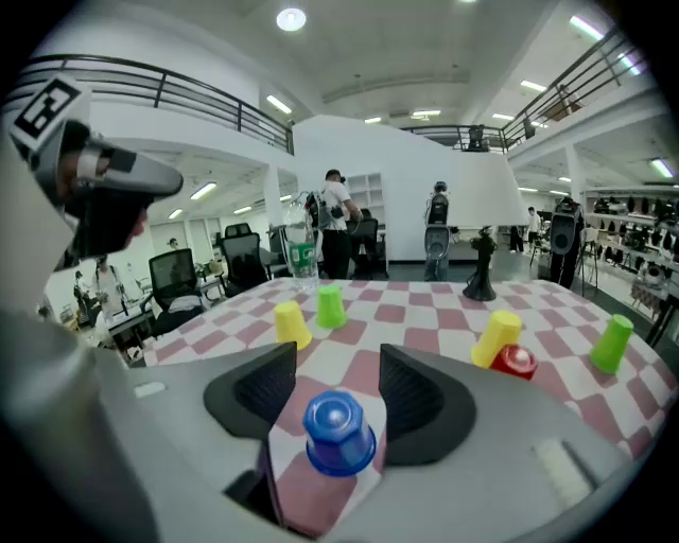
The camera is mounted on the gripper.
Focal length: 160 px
The point at (331,329) is at a depth of 12.8 inches.
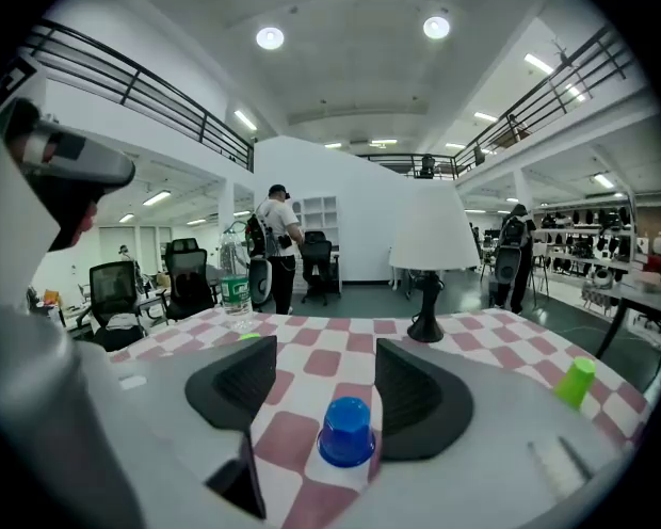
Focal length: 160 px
The white-shaded lamp seen at (429,243) is at a depth of 10.9 inches.
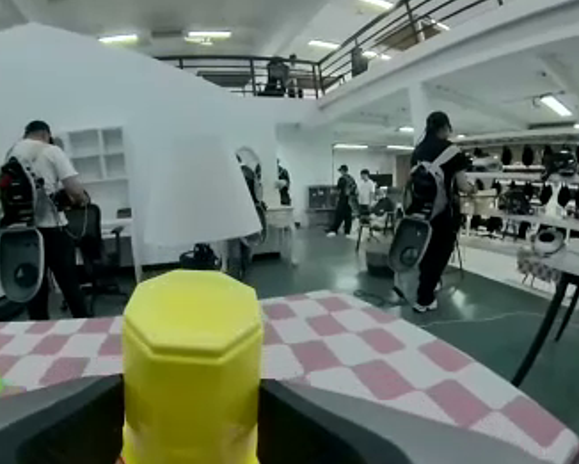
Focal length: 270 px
The point at (116,164) is at a depth of 96.5 inches.
